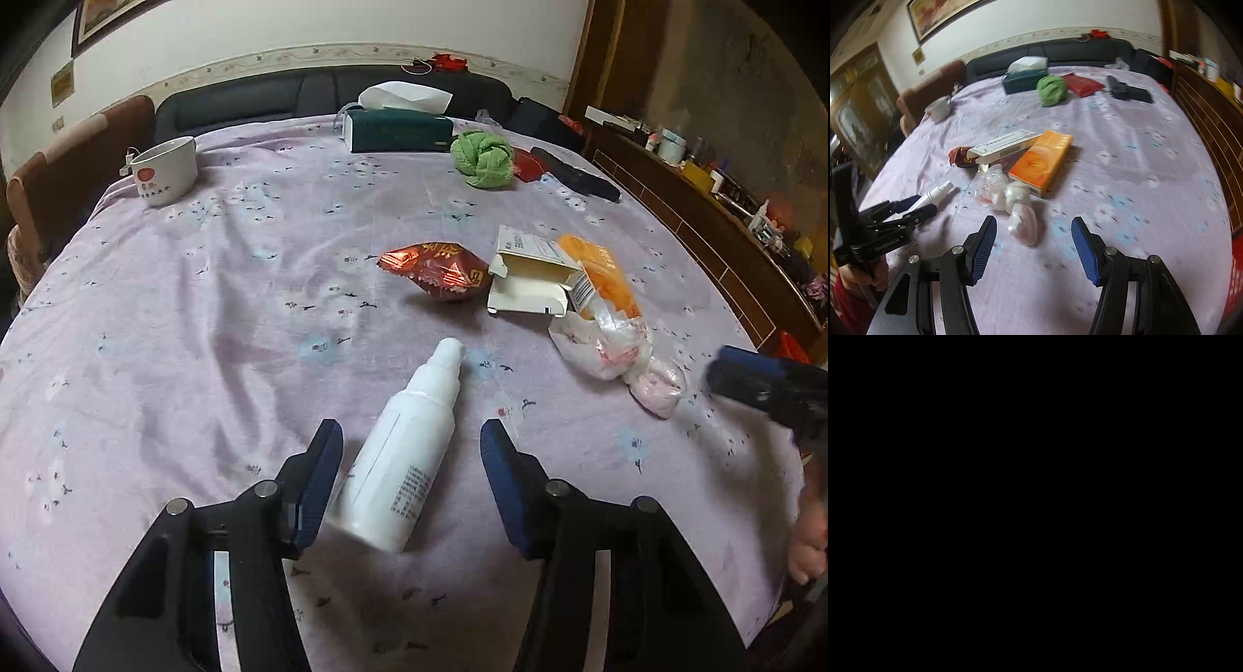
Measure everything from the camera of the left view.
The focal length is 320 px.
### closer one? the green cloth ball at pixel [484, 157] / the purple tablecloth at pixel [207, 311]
the purple tablecloth

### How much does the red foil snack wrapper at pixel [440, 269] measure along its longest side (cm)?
Estimated 5.3 centimeters.

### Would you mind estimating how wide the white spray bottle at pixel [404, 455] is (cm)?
Looks like 2.9 centimeters.

